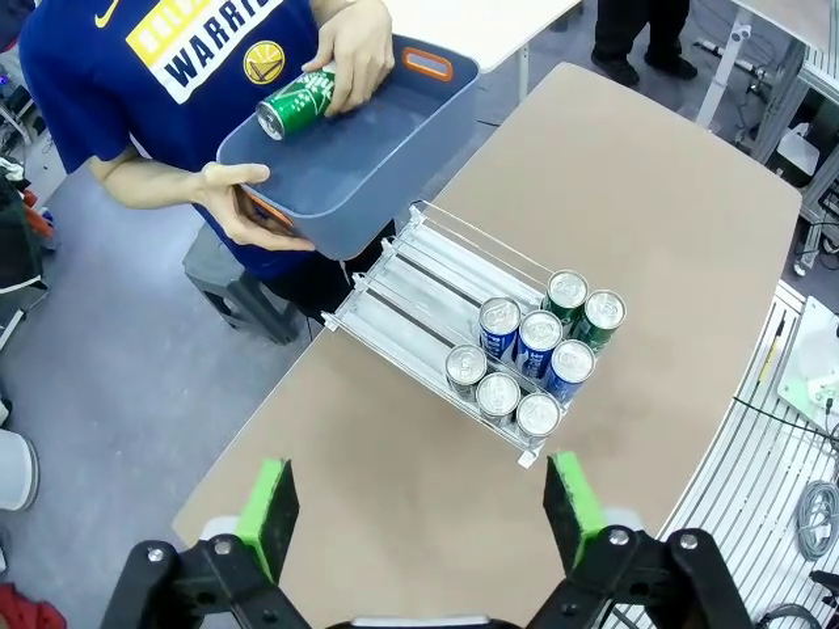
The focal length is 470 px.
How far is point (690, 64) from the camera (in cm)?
193.6
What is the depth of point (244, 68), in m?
0.53
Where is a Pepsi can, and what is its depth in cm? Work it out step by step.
Position in the image: (500, 317)
Opposite edges: (480, 328), (518, 328)
Size in pixels = 518 - 480 = 38 px
Real size ≈ 4.6 cm
Depth = focal length × real size / size in pixels = 470 × 4.6 / 38 = 56.9 cm
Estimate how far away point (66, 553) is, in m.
1.46
